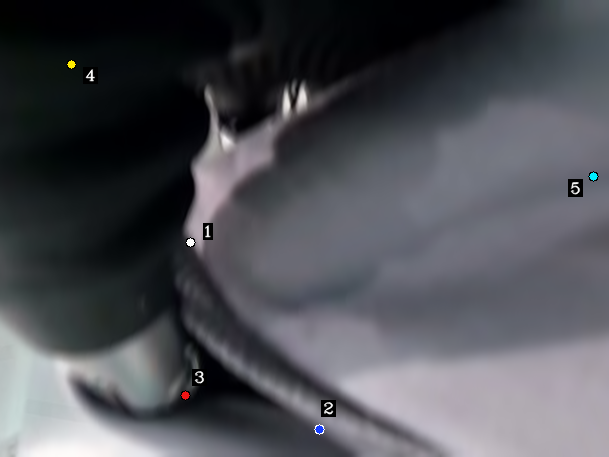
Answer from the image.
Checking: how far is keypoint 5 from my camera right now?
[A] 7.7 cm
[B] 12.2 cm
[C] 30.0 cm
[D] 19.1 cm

A

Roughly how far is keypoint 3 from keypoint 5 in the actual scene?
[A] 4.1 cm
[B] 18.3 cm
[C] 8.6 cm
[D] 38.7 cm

C

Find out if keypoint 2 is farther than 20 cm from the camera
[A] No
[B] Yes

A

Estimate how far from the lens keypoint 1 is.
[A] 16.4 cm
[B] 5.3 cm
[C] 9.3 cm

C

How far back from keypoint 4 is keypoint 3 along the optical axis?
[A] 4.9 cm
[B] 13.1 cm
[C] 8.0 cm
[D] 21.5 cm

A

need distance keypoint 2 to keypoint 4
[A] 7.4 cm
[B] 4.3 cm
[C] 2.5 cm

A

